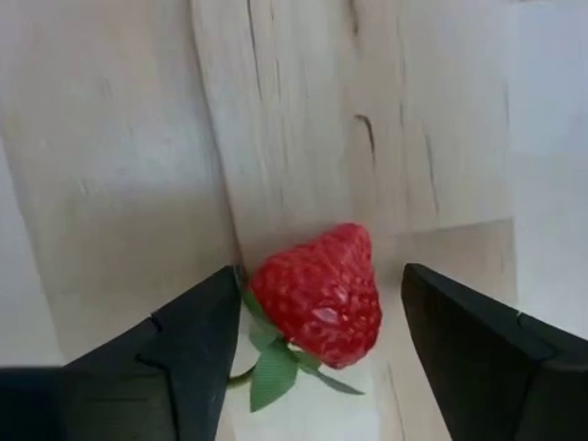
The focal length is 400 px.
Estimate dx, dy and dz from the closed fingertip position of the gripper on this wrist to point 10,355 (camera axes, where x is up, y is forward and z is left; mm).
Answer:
(-21, 4, 92)

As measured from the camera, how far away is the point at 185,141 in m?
0.103

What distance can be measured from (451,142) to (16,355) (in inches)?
5.33

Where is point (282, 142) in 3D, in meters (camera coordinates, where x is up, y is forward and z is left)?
(0.020, 0.104, 0.003)

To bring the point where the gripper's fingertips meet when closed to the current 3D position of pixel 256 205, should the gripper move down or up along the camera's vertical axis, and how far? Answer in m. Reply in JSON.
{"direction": "up", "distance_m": 0.022}

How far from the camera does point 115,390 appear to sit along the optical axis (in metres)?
0.045

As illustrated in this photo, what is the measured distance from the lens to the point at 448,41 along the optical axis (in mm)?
100

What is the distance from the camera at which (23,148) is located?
102 millimetres

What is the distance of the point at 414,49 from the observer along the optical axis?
10.0 centimetres

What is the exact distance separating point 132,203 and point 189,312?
44mm

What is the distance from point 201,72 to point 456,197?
0.245 ft

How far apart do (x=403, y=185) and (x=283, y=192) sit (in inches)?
1.27

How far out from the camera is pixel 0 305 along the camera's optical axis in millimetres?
110

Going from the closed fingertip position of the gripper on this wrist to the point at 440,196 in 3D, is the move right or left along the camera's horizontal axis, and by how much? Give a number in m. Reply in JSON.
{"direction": "right", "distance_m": 0.029}

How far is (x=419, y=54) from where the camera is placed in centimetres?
10.1

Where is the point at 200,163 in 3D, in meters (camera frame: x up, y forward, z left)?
(0.015, 0.105, 0.025)

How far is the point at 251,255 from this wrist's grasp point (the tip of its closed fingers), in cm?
2.4

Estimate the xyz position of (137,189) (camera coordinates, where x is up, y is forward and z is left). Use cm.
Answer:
(0.8, 10.5, 4.1)

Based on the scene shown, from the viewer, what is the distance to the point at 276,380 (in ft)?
0.358

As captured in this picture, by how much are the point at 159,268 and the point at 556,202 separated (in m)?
0.111

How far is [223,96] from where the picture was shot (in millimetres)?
101
